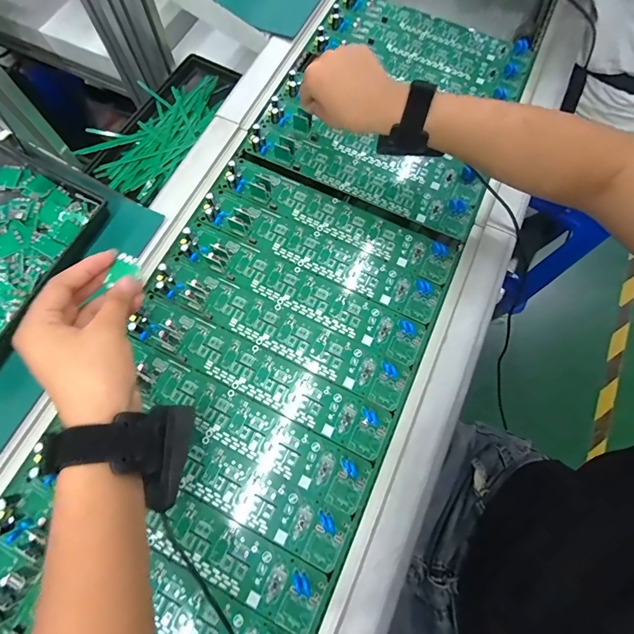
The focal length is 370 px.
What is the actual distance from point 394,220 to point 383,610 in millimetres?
361

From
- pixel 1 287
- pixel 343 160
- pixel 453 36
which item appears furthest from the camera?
pixel 453 36

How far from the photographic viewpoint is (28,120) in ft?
1.344

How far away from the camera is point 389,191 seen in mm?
428

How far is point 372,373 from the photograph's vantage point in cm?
37.1

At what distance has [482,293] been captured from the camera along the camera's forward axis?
38.6cm

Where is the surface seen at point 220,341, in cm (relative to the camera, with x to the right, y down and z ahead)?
(-9.8, 2.3, 37.3)

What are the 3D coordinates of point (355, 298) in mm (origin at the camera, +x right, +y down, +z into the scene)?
(40, -20, 391)

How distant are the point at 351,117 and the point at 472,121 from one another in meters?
0.108

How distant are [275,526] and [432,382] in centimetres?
19.1

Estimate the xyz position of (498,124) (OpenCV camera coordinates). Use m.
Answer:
(0.153, -0.163, 0.306)

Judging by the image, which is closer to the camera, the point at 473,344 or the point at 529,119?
the point at 529,119

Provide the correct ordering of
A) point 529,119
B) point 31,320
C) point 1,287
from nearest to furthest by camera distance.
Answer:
point 31,320, point 529,119, point 1,287

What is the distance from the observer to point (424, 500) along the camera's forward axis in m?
0.331

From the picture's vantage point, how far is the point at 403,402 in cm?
36.5

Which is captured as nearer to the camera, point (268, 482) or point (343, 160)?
point (268, 482)

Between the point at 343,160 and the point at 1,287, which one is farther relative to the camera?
the point at 343,160

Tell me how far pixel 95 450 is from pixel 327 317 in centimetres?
23.2

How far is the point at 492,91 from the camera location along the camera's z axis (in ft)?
1.541

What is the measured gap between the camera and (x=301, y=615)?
1.038 feet

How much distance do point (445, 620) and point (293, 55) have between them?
0.683 metres

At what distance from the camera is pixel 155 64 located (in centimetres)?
55.3

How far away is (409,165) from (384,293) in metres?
0.169
